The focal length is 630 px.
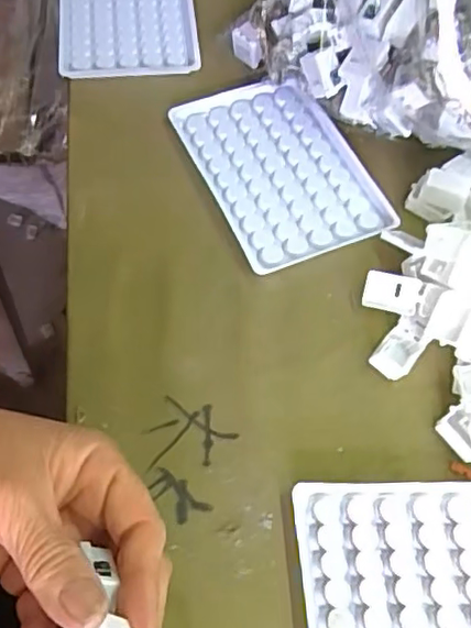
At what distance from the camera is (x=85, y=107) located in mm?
400

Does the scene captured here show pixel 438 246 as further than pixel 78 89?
No

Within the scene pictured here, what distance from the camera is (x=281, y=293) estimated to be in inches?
14.22

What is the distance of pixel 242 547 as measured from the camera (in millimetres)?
304

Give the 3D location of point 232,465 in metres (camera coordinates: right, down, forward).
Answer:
(-0.003, 0.074, 0.319)

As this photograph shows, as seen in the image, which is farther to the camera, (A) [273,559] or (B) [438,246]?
(B) [438,246]

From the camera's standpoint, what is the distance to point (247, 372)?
341 mm

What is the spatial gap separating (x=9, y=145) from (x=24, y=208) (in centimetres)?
79.4

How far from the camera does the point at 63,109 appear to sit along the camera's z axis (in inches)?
17.74

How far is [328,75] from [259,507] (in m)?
0.247

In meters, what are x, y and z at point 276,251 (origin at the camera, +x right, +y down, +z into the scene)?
(0.021, -0.037, 0.369)

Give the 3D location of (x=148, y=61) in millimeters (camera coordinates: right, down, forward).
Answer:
(-60, -170, 416)

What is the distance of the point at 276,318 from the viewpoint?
355mm

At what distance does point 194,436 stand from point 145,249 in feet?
0.368

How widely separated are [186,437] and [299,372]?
0.230 ft

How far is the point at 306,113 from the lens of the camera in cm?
41.3

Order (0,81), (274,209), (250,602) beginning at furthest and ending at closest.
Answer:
(0,81) → (274,209) → (250,602)

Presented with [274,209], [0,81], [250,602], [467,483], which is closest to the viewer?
[250,602]

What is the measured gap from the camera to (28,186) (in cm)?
107.4

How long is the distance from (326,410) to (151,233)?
139mm

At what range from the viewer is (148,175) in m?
0.383

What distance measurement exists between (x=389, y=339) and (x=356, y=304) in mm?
26

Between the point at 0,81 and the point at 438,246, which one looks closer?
the point at 438,246
